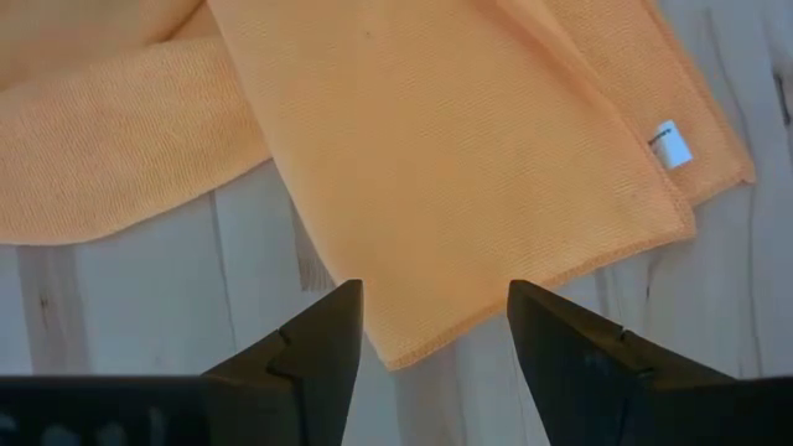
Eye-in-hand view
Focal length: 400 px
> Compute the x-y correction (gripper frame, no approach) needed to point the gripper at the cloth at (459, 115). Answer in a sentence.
Shift 1.8 centimetres to the right and 3.8 centimetres up.
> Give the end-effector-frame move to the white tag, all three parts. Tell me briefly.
12.0 centimetres to the right, 2.5 centimetres up and 10.0 centimetres forward.
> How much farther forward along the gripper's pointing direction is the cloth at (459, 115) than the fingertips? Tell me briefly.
9.9 centimetres from the fingertips.
